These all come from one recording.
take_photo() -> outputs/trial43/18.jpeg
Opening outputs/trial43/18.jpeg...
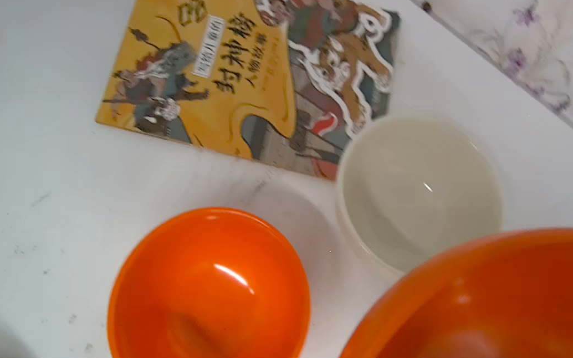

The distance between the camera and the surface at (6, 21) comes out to 35 cm.
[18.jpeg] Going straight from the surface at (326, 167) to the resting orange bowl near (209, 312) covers 14 cm.
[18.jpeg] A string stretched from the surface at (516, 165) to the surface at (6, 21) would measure 46 cm.
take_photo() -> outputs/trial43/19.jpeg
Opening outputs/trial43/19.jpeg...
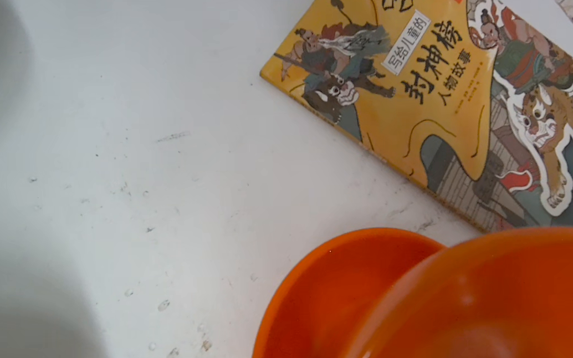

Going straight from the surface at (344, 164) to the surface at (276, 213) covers 5 cm.
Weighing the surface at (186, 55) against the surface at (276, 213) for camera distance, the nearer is the surface at (276, 213).
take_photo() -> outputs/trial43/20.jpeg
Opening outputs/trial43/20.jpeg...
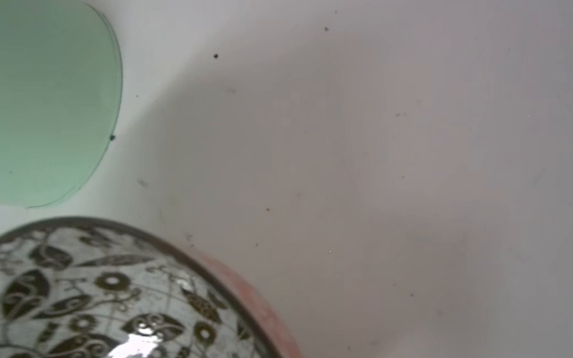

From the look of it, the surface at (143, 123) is 18 cm from the camera.
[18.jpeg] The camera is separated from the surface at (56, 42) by 34 cm.
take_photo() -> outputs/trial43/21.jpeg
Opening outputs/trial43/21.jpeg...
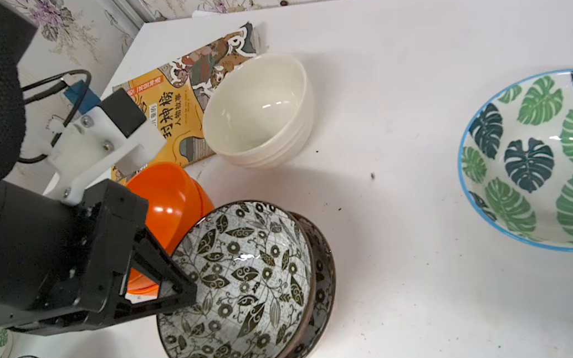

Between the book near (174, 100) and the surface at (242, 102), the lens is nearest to the surface at (242, 102).
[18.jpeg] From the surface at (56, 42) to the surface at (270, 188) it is 22 cm.
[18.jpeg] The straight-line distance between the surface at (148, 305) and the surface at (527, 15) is 41 cm.
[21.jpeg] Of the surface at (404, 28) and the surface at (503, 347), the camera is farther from the surface at (404, 28).
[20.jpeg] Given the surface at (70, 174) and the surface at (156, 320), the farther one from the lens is the surface at (70, 174).
